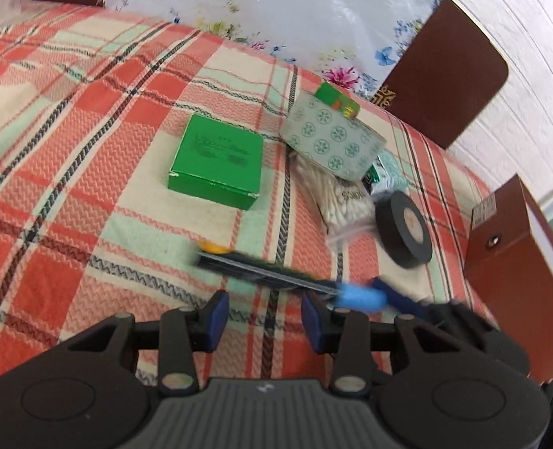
Of the two, pixel <510, 155> and the black tape roll at <403, 228>, which one is farther back? Reply in plain English. Comparing pixel <510, 155> with the black tape roll at <403, 228>, the object at greater depth is pixel <510, 155>.
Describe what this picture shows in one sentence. A black gripper is held over a red, green and cream plaid cloth with several small items on it, including a green box, a clear plastic packet and a black roll.
Estimate the camera's range to the plaid tabletop at <57, 142>. Reply in plain English. Looking through the camera, the plaid tabletop at <57, 142> is about 6.0 inches away.
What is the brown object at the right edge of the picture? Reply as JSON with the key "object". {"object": "brown box"}
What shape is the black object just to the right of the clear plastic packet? It is round, like a thick disc or ring.
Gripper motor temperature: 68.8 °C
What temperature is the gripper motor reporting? The gripper motor is reporting 68.8 °C.
The plaid tabletop at <57, 142> from pixel <161, 205>, distance? Reply in plain English. The distance of the plaid tabletop at <57, 142> from pixel <161, 205> is about 3.7 inches.
